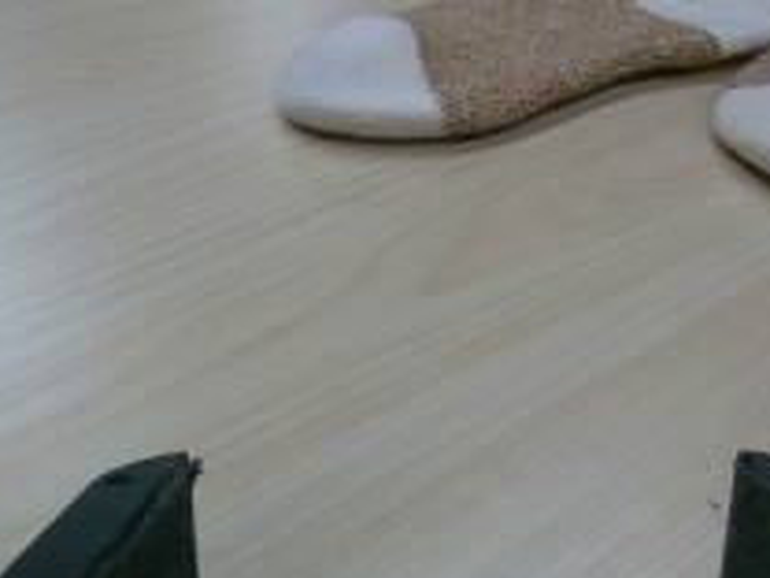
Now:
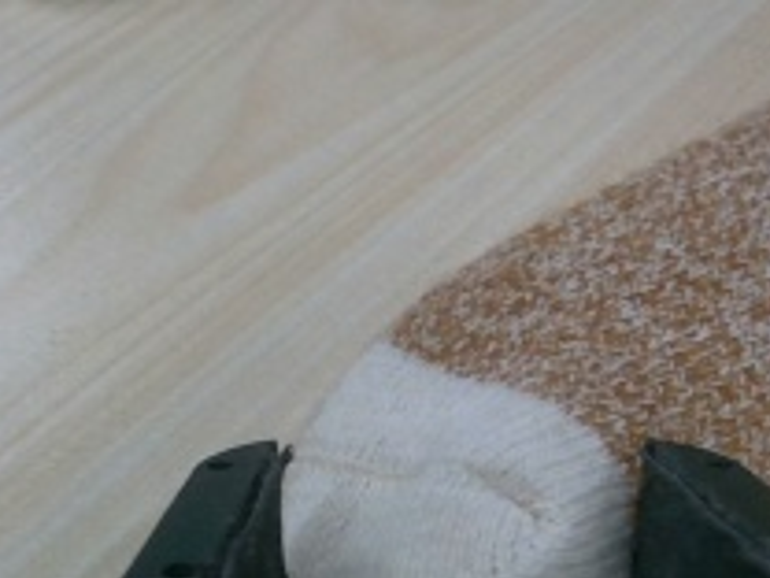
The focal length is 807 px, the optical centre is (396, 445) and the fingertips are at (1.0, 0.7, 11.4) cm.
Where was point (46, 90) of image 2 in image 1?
[324, 206]
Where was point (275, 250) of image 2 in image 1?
[485, 328]
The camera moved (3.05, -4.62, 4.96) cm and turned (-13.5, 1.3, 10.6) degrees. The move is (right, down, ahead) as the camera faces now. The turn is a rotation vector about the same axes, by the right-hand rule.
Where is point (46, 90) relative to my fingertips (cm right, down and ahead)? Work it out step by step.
Same point in image 1: (324, 206)
Lens distortion: small
Without the rotation = (324, 206) rotated by (13.5, -1.3, -10.6) degrees = (231, 1)
Parallax in x = 231 − 46 = 185 px
Pixels from centre = 231 − 396 = -165 px
Depth = (focal length × move right − pixels from centre × move ahead) / parallax = (807 × 3.05 − (-165) × 4.96) / 185 = (2461.35 − (-818.4)) / 185 = 3279.75 / 185 = 17.7 cm
Right of the camera ≈ -7.8 cm
Down from the camera ≈ -7.9 cm
Offset = (right, down, depth) − fingertips = (-7.8, -7.9, 17.7) − (1.0, 0.7, 11.4) = (-8.8, -8.6, 6.3) cm
Between the fingers? no
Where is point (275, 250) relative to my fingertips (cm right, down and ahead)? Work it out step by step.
Same point in image 1: (485, 328)
Lens distortion: small
Without the rotation = (485, 328) rotated by (13.5, -1.3, -10.6) degrees = (429, 111)
Parallax in x = 429 − 275 = 154 px
Pixels from centre = 429 − 396 = 33 px
Depth = (focal length × move right − pixels from centre × move ahead) / parallax = (807 × 3.05 − 33 × 4.96) / 154 = (2461.35 − 163.68) / 154 = 2297.67 / 154 = 14.9 cm
Right of the camera = (x − centre x) × depth / focal length = (275 − 396) × 14.9 / 807 = -2.2 cm
Down from the camera = (y − centre y) × depth / focal length = (250 − 445) × 14.9 / 807 = -3.6 cm
Offset = (right, down, depth) − fingertips = (-2.2, -3.6, 14.9) − (1.0, 0.7, 11.4) = (-3.2, -4.3, 3.5) cm
Between the fingers? no
